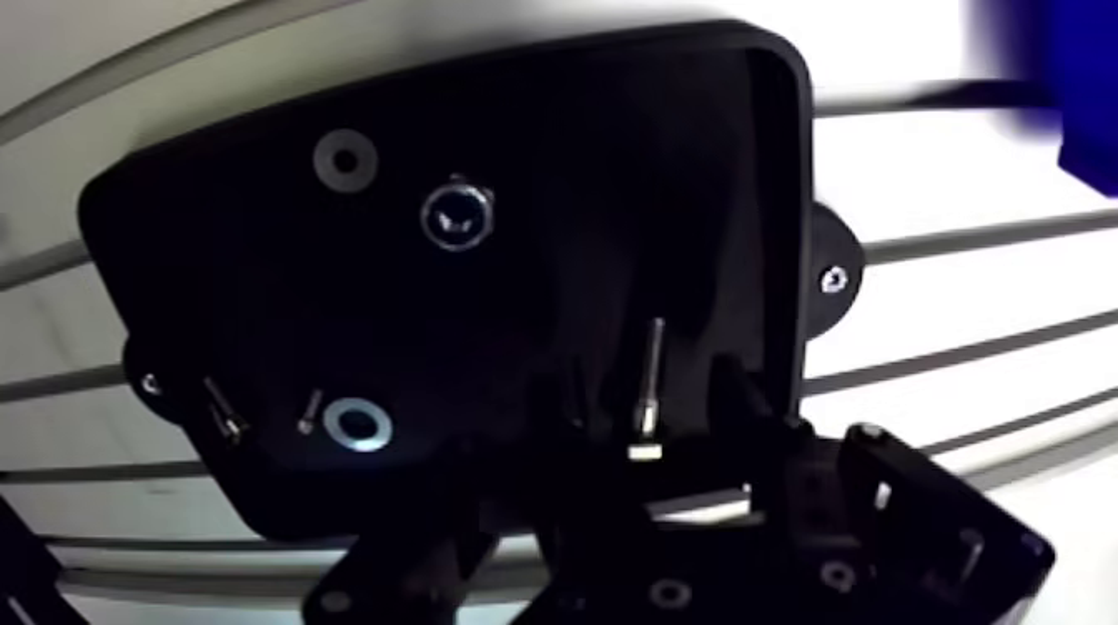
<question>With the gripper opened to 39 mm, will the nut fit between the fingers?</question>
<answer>Yes</answer>
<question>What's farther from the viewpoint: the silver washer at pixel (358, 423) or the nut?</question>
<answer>The silver washer</answer>
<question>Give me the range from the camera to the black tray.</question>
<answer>160 mm</answer>
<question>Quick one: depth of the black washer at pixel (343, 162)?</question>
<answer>157 mm</answer>
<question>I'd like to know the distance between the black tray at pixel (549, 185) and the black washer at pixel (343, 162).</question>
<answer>54 mm</answer>
